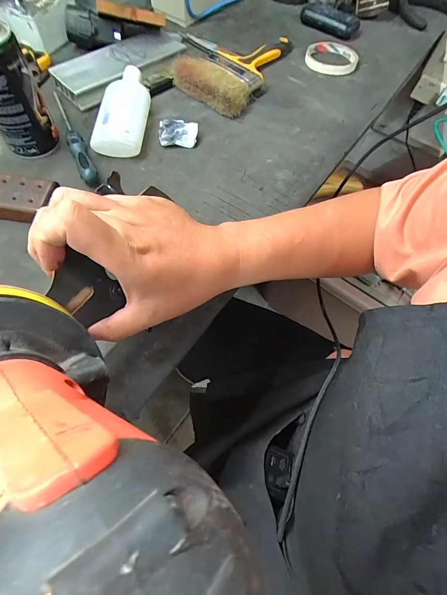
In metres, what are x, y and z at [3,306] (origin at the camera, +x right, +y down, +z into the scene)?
(-0.113, 0.005, 0.160)

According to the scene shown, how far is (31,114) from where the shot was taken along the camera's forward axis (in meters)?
0.36

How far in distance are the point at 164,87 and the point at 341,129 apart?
279 millimetres

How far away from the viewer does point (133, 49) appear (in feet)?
1.60

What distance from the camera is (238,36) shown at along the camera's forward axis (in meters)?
0.56

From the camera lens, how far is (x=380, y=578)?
162 mm

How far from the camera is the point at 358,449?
203 mm

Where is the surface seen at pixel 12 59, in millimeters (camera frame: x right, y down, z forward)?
(-223, -251, 327)

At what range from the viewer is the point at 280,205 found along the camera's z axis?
0.39 m

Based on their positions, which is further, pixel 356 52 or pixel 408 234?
pixel 356 52

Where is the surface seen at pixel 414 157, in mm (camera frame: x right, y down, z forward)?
(504, -370, 820)

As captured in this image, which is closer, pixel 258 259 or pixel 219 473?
pixel 258 259

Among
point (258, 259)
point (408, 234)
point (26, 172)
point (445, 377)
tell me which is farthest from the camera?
point (26, 172)

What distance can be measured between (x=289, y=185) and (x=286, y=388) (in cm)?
27.6

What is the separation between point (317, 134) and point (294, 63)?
0.18 meters

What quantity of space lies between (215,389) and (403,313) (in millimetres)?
345

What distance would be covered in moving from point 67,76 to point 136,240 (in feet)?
1.28

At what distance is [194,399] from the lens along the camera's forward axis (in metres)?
0.51

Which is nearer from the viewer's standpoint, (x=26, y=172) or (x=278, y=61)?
(x=26, y=172)

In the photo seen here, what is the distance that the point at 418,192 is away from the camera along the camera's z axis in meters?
0.31

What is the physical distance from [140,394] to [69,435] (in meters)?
0.22

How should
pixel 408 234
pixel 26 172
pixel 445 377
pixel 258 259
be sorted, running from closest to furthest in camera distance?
pixel 445 377, pixel 258 259, pixel 408 234, pixel 26 172

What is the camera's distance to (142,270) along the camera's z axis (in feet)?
0.73
